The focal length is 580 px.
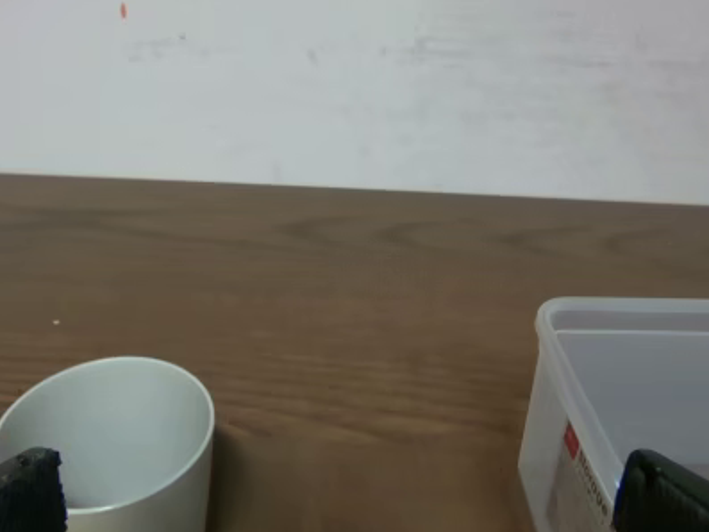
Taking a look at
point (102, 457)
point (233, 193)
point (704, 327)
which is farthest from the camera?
point (233, 193)

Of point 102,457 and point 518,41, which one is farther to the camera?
point 518,41

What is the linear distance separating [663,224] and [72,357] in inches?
21.29

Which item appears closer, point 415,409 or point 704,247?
point 415,409

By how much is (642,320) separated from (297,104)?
37.4 cm

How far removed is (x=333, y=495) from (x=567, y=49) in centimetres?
43.5

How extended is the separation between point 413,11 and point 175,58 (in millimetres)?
217

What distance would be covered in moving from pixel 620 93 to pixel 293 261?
34.0cm

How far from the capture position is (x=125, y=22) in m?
0.510

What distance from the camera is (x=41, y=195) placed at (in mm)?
550

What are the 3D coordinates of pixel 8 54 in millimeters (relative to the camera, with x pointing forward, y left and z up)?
(526, 322, 196)

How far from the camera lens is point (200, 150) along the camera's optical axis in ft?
1.872

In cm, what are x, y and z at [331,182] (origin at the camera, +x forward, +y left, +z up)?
(58.6, 2.4, 8.3)

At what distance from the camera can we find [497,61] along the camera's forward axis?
527 mm

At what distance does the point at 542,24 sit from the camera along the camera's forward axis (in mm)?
511

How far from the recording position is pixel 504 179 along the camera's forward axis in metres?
0.585

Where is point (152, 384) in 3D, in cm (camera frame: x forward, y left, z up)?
(24.2, 8.6, -5.1)

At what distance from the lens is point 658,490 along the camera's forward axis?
8.5cm

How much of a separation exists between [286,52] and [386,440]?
36.1 centimetres

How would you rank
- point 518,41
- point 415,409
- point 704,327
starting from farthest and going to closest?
1. point 518,41
2. point 415,409
3. point 704,327

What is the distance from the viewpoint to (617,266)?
504 mm

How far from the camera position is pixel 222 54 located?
523 millimetres
